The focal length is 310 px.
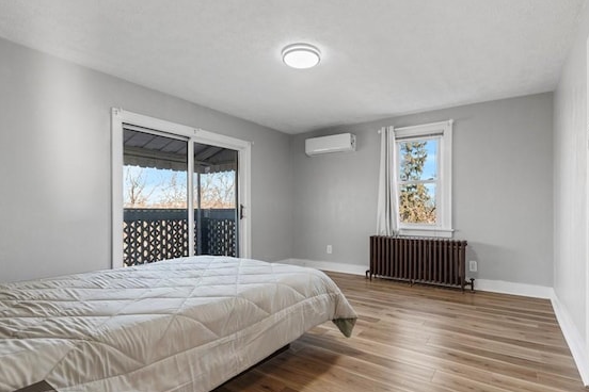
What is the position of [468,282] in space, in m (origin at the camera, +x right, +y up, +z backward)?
(2.28, -1.14, -3.96)

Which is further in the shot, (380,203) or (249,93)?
(380,203)

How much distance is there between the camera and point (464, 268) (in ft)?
12.9

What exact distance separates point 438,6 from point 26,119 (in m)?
3.32

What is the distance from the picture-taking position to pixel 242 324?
1.73 meters

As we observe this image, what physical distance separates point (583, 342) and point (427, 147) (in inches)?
119

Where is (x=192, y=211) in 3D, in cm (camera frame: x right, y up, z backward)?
(-131, -21, -409)

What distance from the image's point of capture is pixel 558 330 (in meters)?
2.59

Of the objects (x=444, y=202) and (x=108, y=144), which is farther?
(x=444, y=202)

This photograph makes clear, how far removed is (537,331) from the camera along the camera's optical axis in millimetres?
2583

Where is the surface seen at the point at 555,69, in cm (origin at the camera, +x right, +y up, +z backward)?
(256, 123, -303)

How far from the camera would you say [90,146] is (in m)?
3.11

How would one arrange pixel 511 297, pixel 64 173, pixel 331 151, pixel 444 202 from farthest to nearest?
pixel 331 151
pixel 444 202
pixel 511 297
pixel 64 173

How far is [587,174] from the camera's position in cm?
185

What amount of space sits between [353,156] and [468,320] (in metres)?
2.96

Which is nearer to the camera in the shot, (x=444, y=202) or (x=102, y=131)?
(x=102, y=131)

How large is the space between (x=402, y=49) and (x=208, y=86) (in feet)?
6.76

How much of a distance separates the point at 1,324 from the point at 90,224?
1909 mm

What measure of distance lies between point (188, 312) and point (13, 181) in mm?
2170

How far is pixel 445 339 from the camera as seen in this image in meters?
2.49

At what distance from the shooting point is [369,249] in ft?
15.8

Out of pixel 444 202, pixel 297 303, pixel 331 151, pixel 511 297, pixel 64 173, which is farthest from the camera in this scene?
pixel 331 151

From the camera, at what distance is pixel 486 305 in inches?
131
